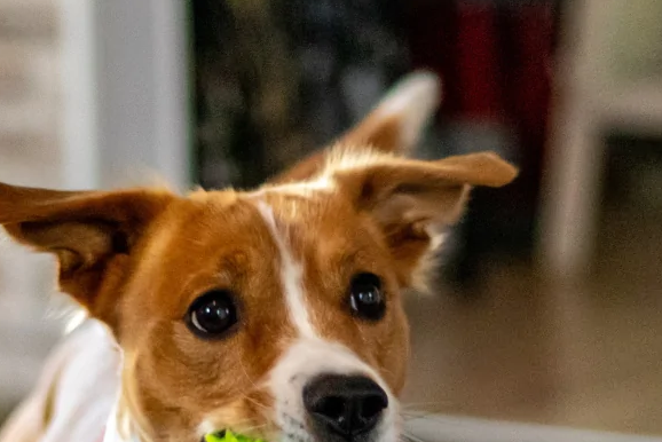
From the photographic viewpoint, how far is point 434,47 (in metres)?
7.91

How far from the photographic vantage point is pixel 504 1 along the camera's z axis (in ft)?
25.8

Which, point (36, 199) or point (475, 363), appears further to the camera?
point (475, 363)

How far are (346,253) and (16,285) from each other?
10.0 feet

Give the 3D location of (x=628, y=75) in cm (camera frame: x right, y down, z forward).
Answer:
(101, -49, 918)

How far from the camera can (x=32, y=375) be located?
215 inches

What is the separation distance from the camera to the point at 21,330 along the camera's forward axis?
544 centimetres

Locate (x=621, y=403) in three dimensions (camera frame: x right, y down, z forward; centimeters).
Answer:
(59, 37, 552)

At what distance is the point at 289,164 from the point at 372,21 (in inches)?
23.2

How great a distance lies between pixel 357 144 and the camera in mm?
3103

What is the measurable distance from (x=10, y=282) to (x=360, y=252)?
3029 millimetres

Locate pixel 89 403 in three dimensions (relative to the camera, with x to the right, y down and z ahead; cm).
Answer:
(-26, 20, 298)

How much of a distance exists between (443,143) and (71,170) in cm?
268

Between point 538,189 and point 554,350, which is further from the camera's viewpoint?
point 538,189

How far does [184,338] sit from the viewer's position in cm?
237

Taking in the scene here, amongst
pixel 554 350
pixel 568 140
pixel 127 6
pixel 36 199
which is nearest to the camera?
pixel 36 199

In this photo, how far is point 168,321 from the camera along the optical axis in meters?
2.39

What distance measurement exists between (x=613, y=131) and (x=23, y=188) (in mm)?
6657

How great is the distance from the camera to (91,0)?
5.22 m

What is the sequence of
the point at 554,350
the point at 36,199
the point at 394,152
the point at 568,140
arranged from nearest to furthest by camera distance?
the point at 36,199 < the point at 394,152 < the point at 554,350 < the point at 568,140

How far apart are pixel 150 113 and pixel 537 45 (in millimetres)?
2769

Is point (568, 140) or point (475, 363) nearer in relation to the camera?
point (475, 363)

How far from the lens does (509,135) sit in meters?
8.02
